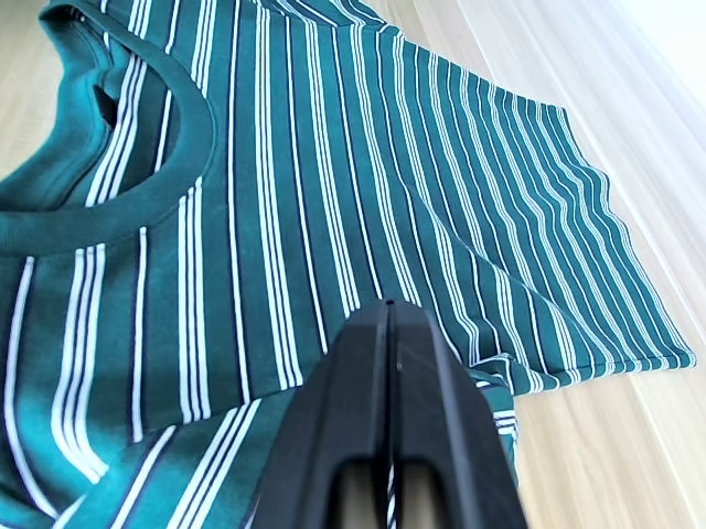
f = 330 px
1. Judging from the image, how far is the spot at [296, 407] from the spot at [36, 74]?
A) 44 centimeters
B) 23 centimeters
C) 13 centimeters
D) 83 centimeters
B
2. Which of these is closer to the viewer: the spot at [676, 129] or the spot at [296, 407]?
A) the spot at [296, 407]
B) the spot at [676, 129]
A
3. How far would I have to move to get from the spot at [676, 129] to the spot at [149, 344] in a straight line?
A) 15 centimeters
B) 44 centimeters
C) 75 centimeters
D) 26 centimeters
C
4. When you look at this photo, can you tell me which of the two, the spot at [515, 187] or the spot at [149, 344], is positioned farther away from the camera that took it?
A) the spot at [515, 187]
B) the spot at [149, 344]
A
